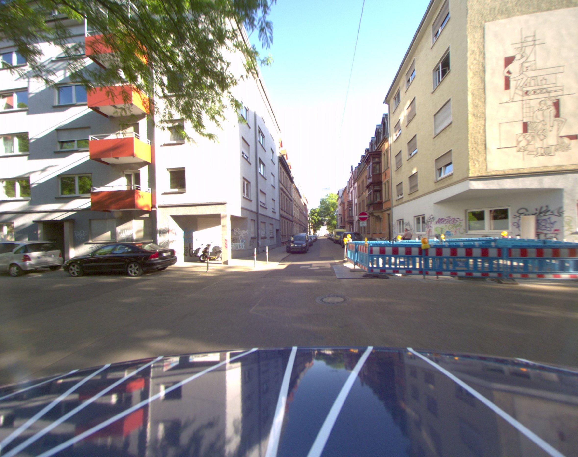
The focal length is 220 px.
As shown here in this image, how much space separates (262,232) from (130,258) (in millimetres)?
11456

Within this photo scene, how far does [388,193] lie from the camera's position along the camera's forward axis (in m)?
23.3

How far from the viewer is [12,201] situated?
1460 centimetres

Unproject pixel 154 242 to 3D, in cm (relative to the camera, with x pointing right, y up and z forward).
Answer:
(-768, -81, 1300)

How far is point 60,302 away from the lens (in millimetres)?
6755

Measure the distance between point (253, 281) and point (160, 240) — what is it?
8.47m

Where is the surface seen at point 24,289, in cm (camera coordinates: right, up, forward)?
(-995, -230, 865)

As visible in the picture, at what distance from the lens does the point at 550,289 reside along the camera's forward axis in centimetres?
597

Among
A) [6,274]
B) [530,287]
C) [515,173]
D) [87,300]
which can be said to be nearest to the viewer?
[530,287]

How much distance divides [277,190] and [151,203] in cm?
1570

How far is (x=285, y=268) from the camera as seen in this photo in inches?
462

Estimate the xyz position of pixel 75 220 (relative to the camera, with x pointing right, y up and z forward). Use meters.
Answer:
(-12.80, 0.47, 13.76)

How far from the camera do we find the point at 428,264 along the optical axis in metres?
6.78

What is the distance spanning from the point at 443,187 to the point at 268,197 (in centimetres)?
1448

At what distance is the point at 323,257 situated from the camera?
18044 millimetres

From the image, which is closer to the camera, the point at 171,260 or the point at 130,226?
the point at 171,260

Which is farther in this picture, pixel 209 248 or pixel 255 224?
pixel 255 224

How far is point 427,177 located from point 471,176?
14.7ft

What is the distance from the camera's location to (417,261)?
6.92 meters

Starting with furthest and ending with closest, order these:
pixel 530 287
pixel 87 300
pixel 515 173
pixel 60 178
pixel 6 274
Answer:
pixel 60 178, pixel 6 274, pixel 515 173, pixel 87 300, pixel 530 287

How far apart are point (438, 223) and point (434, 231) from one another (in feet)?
1.89

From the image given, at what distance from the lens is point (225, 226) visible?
487 inches

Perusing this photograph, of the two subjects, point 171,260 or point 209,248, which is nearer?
point 171,260
